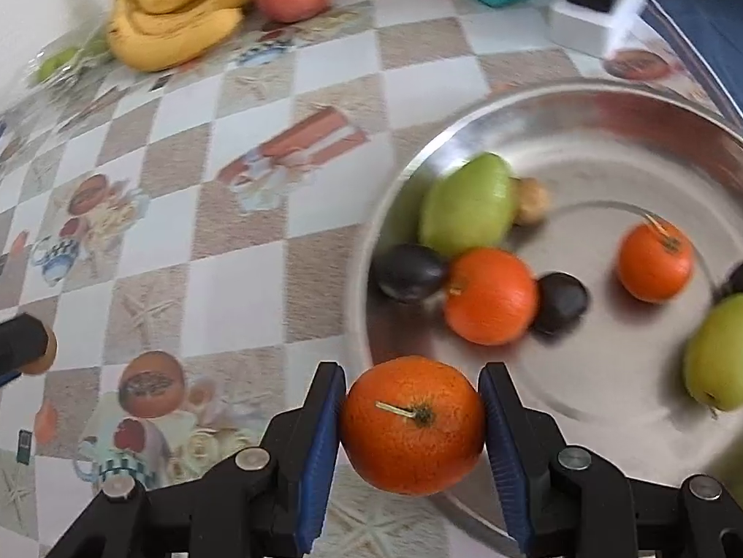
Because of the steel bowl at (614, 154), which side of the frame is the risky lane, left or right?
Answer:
Right.
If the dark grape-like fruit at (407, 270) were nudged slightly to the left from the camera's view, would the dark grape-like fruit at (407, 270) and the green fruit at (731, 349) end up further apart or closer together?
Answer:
Further apart.
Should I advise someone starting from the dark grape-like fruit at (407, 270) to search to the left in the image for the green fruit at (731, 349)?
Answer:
No.
